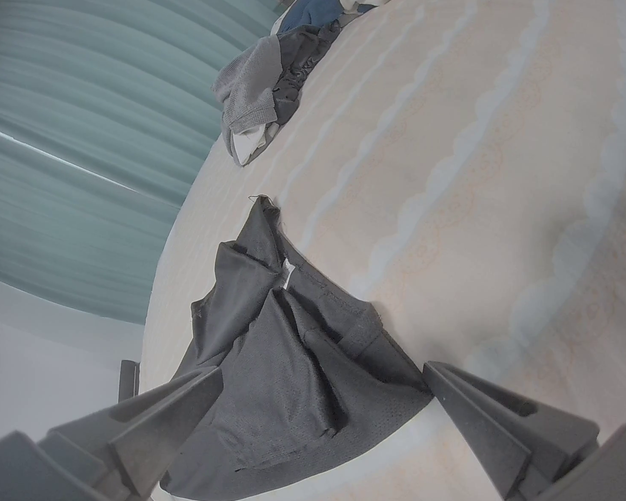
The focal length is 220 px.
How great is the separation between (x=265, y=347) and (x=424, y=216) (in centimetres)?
14.7

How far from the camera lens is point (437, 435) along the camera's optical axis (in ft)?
0.228

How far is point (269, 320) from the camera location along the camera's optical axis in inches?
6.60

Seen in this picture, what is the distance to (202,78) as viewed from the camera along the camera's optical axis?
1115 mm

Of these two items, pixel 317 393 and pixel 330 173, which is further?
pixel 330 173

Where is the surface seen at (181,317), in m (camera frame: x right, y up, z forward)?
(-0.284, -0.143, 0.424)

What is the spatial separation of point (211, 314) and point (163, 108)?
1.573 metres

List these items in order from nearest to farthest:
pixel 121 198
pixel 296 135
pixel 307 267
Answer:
pixel 307 267
pixel 296 135
pixel 121 198

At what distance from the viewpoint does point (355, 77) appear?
223 millimetres

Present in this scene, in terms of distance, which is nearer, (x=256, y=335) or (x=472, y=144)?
(x=472, y=144)

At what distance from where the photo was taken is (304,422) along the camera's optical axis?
0.118 m

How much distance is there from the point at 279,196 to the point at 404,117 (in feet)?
0.507

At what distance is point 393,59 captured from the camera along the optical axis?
0.181 metres

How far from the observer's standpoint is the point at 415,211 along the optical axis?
11.8 cm

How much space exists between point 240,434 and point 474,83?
0.329 m

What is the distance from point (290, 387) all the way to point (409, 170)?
165mm

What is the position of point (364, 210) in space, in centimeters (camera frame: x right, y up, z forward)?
(3.5, 2.7, 14.8)

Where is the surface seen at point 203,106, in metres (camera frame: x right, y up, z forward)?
(-0.729, 0.960, 1.228)

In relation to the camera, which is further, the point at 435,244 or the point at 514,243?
the point at 435,244

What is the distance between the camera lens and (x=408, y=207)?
122mm

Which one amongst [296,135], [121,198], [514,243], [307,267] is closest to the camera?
[514,243]

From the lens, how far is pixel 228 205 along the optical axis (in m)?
0.394
